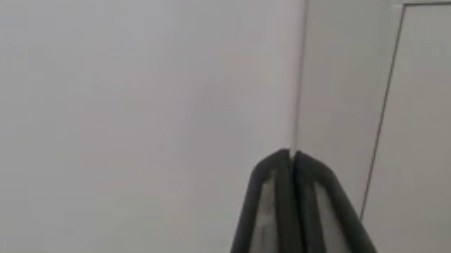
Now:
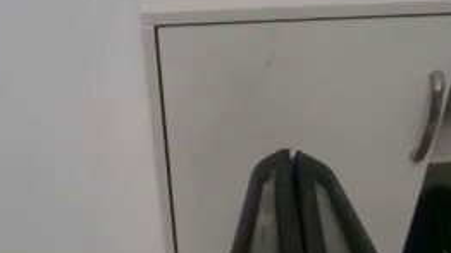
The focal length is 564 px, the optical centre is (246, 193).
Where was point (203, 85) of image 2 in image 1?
[433, 63]
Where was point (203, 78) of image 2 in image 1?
[435, 57]
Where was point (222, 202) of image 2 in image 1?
[416, 176]
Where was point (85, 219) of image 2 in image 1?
[210, 200]
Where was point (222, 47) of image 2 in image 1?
out of view
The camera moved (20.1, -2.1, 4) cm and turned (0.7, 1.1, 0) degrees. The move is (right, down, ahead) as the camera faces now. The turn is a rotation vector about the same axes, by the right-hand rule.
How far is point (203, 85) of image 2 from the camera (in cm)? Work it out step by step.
Same point in image 1: (433, 63)
Lens distortion: small
Without the rotation = (433, 63) rotated by (-0.7, -1.1, 0) degrees = (421, 71)
Parallax in x = 421 - 203 = 218 px
Pixels from centre = 421 - 246 = 175 px
Depth = (focal length × move right - pixels from centre × move ahead) / parallax = (564 × 20.1 - 175 × 4) / 218 = (11336.4 - 700) / 218 = 10636.4 / 218 = 48.8 cm
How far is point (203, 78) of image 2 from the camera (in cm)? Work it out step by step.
Same point in image 1: (435, 57)
Lens distortion: small
Without the rotation = (435, 57) rotated by (-0.7, -1.1, 0) degrees = (423, 65)
Parallax in x = 423 - 203 = 220 px
Pixels from centre = 423 - 246 = 177 px
Depth = (focal length × move right - pixels from centre × move ahead) / parallax = (564 × 20.1 - 177 × 4) / 220 = (11336.4 - 708) / 220 = 10628.4 / 220 = 48.3 cm
